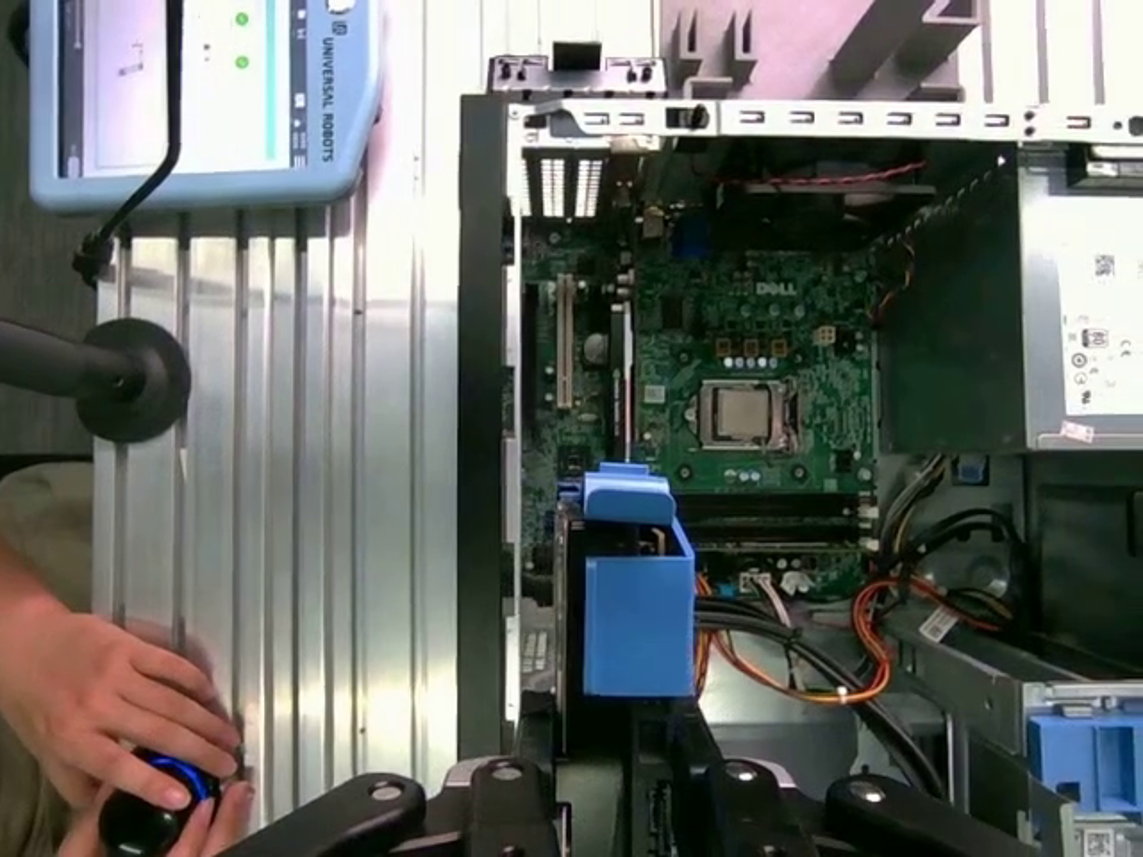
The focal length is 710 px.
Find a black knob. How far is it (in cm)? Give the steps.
Position in the image: (136, 829)
Edge pixels: (119, 790), (182, 827)
Size in pixels = √((182 − 119)² + (827 − 790)²) = 73 px
True size ≈ 4.3 cm
Distance from the camera = focal length × true size / size in pixels = 710 × 4.3 / 73 = 41.8 cm
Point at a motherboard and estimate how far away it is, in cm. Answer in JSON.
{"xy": [720, 370], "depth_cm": 46.1}
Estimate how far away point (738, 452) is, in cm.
45.8
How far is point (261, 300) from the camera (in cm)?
47.6
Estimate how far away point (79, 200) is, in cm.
44.8
